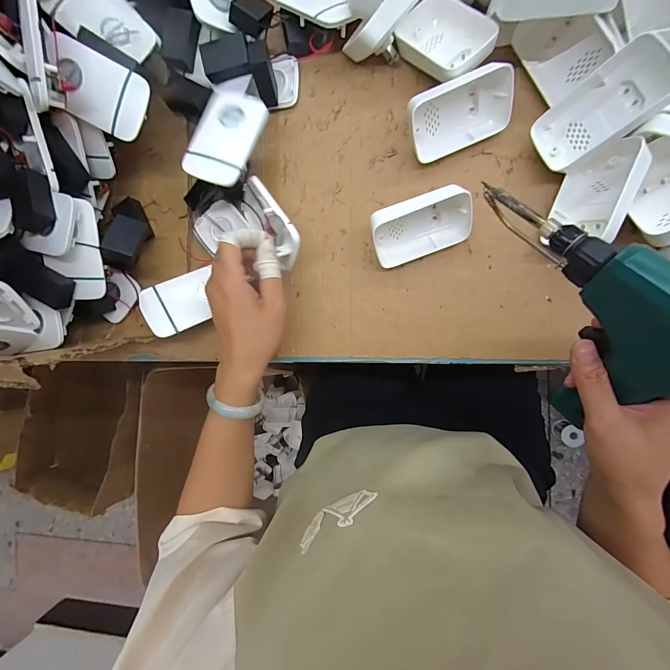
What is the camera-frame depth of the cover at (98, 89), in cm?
30.8
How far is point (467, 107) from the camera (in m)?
0.301
